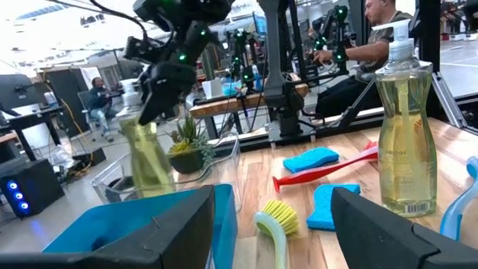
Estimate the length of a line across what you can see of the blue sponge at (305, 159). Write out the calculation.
Physical size ~ 11.9 cm
Opposite edges: (284, 166), (335, 152)
Size in pixels = sqrt((335 - 284)**2 + (166 - 152)**2) = 53 px
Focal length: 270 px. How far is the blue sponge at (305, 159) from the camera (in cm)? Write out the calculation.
Depth = focal length * physical size / size in pixels = 270 * 11.9 / 53 = 60.6 cm
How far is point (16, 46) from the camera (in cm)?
385.1
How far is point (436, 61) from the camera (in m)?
0.671
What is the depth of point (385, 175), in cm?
37.7
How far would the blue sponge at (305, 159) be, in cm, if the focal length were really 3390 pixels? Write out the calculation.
Depth = focal length * physical size / size in pixels = 3390 * 11.9 / 53 = 761.2 cm
